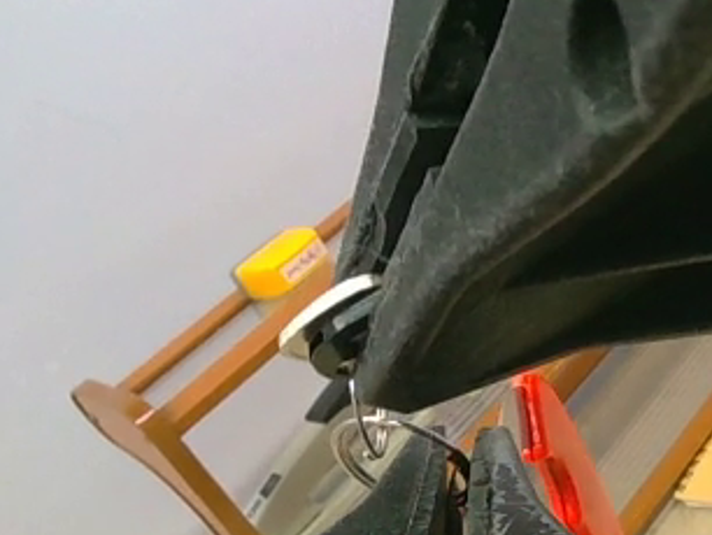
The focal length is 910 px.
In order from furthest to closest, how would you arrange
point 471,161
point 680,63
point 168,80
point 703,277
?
point 168,80 → point 703,277 → point 471,161 → point 680,63

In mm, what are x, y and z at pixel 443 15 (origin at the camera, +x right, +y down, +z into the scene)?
(8, -22, 78)

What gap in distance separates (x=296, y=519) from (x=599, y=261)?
487mm

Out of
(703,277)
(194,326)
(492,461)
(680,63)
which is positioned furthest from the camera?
(194,326)

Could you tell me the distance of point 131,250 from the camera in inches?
25.04

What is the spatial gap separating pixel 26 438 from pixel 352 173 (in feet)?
0.962

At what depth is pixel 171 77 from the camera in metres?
0.649

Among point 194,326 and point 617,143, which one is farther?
point 194,326

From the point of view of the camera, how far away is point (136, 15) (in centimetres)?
63.7

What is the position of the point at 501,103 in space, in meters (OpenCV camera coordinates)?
(0.011, -0.012, 0.068)

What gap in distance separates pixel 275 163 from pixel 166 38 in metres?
0.112

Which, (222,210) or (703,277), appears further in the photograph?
(222,210)

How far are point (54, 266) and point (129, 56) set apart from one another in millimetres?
146

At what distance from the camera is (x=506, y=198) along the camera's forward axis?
2.74 inches

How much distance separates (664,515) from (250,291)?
0.328 m

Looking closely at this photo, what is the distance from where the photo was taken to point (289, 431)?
68.0 centimetres

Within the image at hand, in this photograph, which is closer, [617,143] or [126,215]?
[617,143]

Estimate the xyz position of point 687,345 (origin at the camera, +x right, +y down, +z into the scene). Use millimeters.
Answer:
(291, 68, 760)

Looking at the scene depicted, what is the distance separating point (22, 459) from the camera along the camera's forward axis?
60.2 cm

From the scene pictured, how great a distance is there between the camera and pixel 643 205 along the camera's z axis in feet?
0.271

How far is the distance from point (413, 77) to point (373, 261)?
0.082 ft

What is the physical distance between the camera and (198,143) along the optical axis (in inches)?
25.94

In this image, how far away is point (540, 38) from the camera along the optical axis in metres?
0.060
